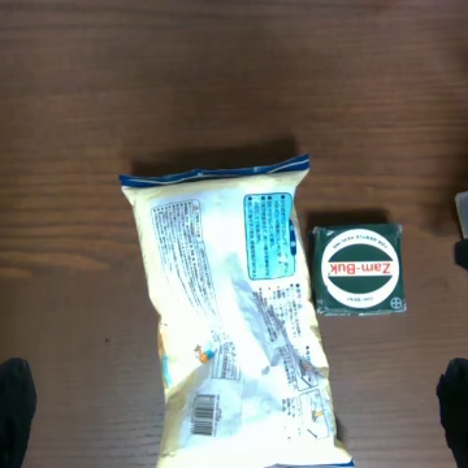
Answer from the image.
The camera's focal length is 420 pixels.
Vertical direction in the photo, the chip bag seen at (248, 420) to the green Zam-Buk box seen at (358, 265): up.
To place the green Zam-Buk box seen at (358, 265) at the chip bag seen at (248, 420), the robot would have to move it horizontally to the left in the image.
